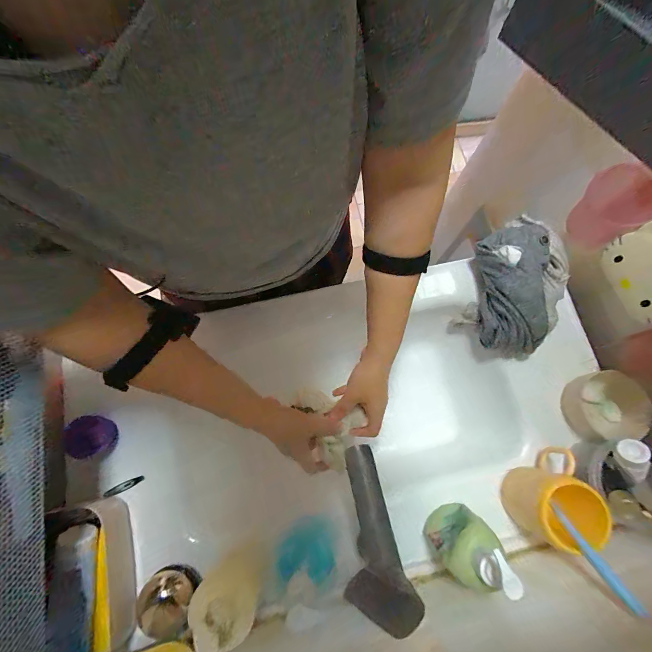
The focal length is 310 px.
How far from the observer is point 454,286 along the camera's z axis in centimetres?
59.0

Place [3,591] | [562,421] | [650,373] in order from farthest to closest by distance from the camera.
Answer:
[562,421]
[650,373]
[3,591]

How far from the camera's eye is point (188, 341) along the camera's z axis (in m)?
0.35

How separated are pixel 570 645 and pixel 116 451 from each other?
2.221 feet

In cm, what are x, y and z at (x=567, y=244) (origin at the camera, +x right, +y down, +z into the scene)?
(42.5, -14.4, 54.1)

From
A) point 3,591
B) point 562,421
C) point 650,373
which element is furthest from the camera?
point 562,421

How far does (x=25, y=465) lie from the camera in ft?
1.04

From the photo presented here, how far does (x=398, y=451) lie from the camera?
23.94 inches

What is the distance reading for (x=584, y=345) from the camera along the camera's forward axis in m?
0.54

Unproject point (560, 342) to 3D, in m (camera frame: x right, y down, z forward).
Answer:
(0.414, 0.029, 0.543)

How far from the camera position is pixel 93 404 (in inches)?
19.21

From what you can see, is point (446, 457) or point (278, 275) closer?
point (278, 275)

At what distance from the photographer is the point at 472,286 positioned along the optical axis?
565 millimetres

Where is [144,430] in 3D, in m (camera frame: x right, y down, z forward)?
(-0.305, 0.176, 0.518)

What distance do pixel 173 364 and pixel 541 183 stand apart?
2.303 ft

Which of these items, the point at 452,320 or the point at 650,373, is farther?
the point at 452,320

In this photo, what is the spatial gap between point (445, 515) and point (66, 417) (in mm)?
592

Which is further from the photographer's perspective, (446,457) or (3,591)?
(446,457)

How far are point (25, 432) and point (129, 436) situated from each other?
197mm

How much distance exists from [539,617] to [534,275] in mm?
472

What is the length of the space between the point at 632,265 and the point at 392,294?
0.36m

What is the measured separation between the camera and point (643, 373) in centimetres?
45.3

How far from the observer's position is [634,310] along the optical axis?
447 mm
